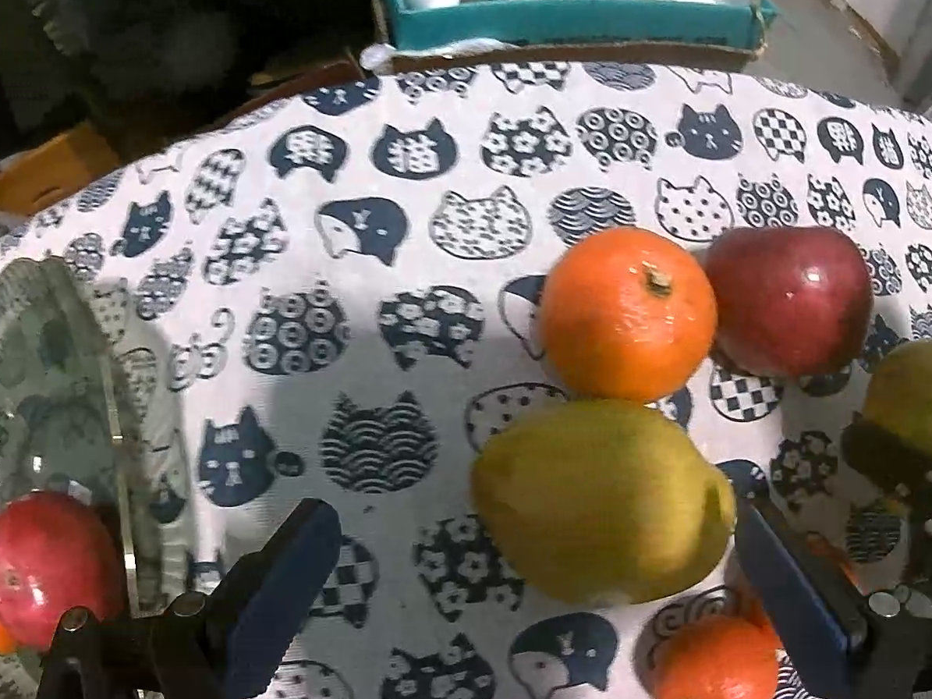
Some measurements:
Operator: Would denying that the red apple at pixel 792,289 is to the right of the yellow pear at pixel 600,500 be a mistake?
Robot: yes
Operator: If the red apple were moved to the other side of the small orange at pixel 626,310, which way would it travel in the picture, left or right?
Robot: left
